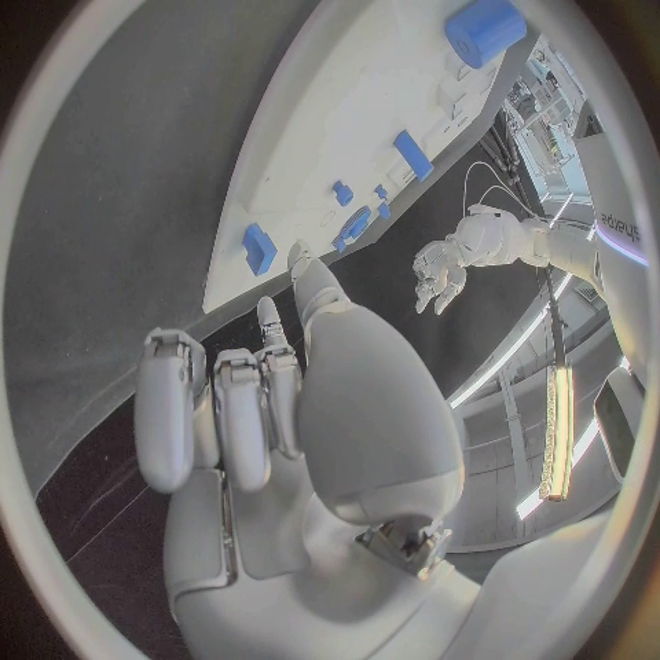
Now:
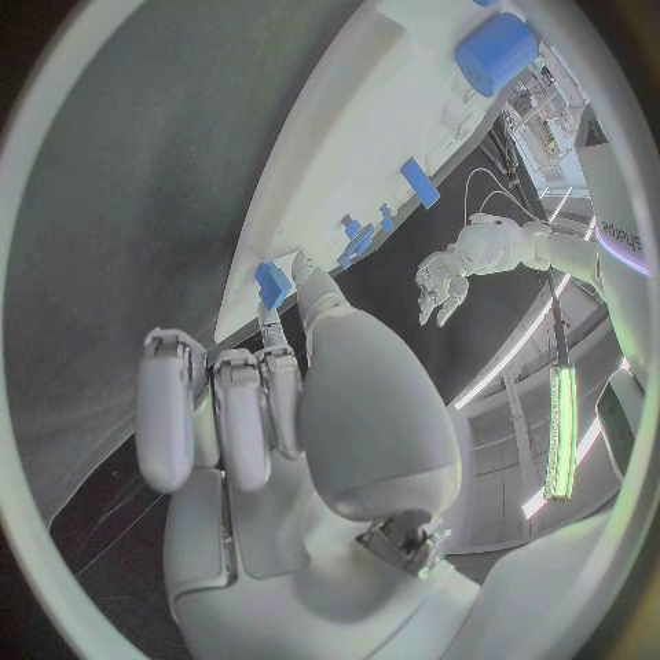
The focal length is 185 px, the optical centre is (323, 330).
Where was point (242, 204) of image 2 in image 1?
[229, 159]
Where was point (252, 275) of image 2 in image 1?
[239, 240]
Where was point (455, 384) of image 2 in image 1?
[451, 382]
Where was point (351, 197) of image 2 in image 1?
[340, 163]
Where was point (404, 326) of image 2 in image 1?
[403, 321]
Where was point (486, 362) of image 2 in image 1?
[482, 360]
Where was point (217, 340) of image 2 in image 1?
[206, 309]
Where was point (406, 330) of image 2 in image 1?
[405, 326]
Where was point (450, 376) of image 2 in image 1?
[446, 373]
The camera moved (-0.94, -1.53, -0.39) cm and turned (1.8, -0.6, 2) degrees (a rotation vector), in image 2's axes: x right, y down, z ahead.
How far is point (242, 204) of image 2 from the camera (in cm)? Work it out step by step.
In image 1: (229, 159)
Lens distortion: too large to triangulate
Estimated depth ≈ 7.7 cm
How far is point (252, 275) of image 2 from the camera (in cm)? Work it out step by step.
In image 1: (239, 240)
Lens distortion: too large to triangulate
Estimated depth ≈ 13.0 cm
